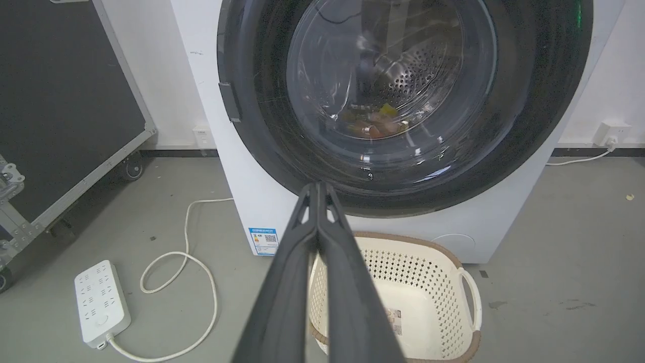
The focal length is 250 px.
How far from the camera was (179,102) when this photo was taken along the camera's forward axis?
3.379 feet

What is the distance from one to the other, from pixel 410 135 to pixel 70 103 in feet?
3.331

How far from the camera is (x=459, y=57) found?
1.190 feet

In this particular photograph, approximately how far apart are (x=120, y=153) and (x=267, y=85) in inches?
35.48

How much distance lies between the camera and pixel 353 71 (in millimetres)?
397

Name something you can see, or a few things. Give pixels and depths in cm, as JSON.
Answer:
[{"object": "black wheeled case", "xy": [61, 101], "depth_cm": 71.0}]

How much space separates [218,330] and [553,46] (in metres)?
0.783

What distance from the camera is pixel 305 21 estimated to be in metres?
0.350

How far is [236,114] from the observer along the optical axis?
15.24 inches

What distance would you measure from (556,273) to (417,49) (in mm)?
681

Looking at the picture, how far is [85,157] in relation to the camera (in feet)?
2.623

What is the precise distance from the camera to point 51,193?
690 mm

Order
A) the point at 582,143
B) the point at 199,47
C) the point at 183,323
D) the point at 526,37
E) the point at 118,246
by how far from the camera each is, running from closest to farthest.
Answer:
the point at 526,37
the point at 199,47
the point at 183,323
the point at 118,246
the point at 582,143

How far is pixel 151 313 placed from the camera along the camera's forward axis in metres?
0.594

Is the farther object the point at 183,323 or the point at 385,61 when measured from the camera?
the point at 183,323

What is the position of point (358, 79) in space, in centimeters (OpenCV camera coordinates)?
(6.2, -16.0, 40.5)

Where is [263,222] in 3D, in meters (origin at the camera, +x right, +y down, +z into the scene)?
(-0.137, 0.111, 0.587)

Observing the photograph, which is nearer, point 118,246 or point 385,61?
point 385,61
